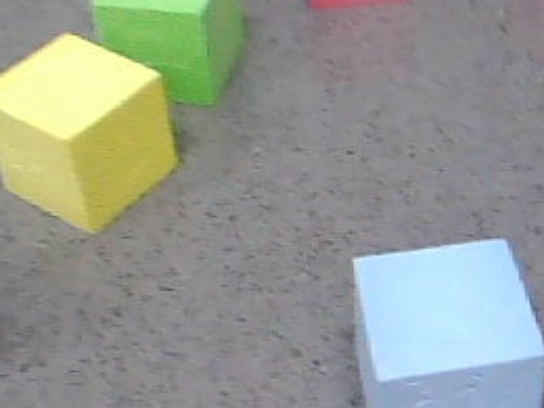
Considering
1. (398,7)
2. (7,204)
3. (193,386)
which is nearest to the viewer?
(193,386)

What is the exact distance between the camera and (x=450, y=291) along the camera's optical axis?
370 millimetres

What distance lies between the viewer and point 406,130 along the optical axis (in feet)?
1.735

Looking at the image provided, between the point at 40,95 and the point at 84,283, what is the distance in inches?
3.49

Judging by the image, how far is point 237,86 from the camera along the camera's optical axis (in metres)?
0.572

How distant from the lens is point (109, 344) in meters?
0.445

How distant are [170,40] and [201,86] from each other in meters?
0.031

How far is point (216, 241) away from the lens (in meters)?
0.484

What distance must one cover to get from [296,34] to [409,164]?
13.5 cm

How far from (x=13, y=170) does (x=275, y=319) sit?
15.4 cm

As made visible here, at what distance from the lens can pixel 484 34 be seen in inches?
23.05

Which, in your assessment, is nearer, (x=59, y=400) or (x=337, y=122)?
(x=59, y=400)

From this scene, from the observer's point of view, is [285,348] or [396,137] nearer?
[285,348]

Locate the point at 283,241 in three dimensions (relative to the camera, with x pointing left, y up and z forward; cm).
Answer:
(-0.5, -1.8, 47.9)

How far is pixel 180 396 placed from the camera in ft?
1.382

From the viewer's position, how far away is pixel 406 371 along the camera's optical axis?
347mm

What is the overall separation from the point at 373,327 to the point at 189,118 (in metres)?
0.227

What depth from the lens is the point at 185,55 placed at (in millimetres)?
542

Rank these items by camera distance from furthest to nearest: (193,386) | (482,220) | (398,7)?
(398,7), (482,220), (193,386)

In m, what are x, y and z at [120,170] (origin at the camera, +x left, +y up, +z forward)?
(0.071, 0.016, 0.492)

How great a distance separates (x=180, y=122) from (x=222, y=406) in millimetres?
188

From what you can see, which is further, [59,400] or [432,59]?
[432,59]

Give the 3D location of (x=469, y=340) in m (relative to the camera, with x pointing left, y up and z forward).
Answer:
(-0.069, -0.047, 0.353)
